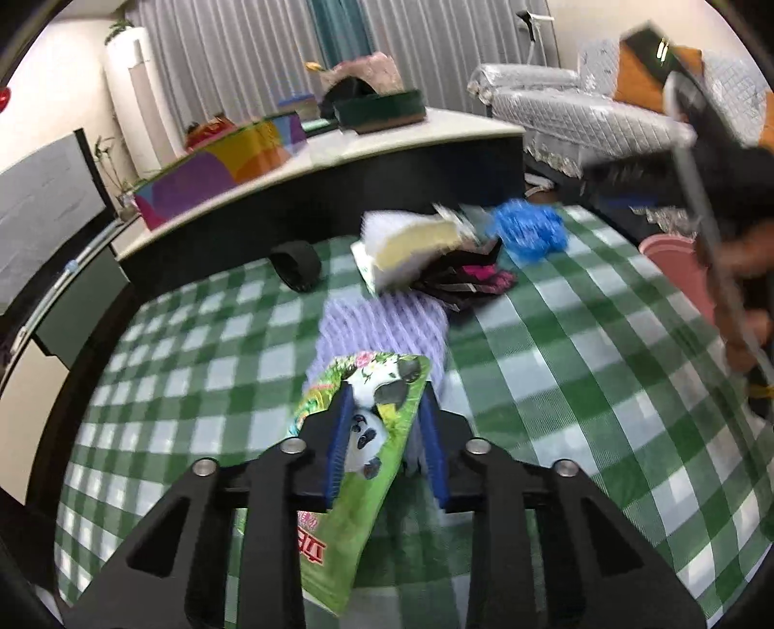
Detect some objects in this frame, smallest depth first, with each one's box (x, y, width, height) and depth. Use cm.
purple cloth: [304, 292, 144, 102], 21.0 cm
blue plastic bag: [491, 199, 76, 66], 24.6 cm
black tape roll: [268, 240, 53, 52], 27.6 cm
colorful box: [134, 113, 172, 117], 29.4 cm

